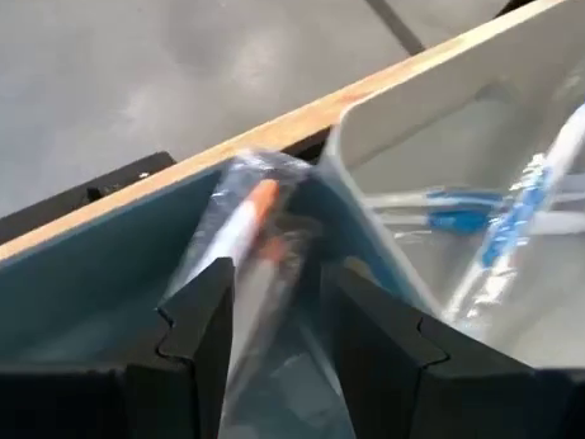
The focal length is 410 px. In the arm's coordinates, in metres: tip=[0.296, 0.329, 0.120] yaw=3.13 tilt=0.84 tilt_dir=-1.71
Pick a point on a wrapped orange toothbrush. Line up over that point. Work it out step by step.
Wrapped orange toothbrush: pixel (245, 241)
Where the gripper would land: (250, 324)
Offset right in the image: about -0.005 m
Offset up in the image: about 0.024 m
Image right, in the arm's axes = (cos(yaw), sin(yaw)) = (cos(3.13), sin(3.13)) = (-1.000, 0.012)
Image up, in the arm's axes = (-sin(yaw), cos(yaw)) = (-0.012, -1.000)
Move = offset right * image right + offset up * image up = -0.005 * (-1.000, 0.012) + 0.024 * (-0.012, -1.000) = (0.005, -0.024) m
Goal = tip + move = (0.296, 0.329) + (0.005, -0.024) = (0.301, 0.305) m
Length of the move = sqrt(0.005^2 + (-0.024)^2) = 0.025 m
Already lined up (within 0.02 m)? 0.025 >= 0.02, so no
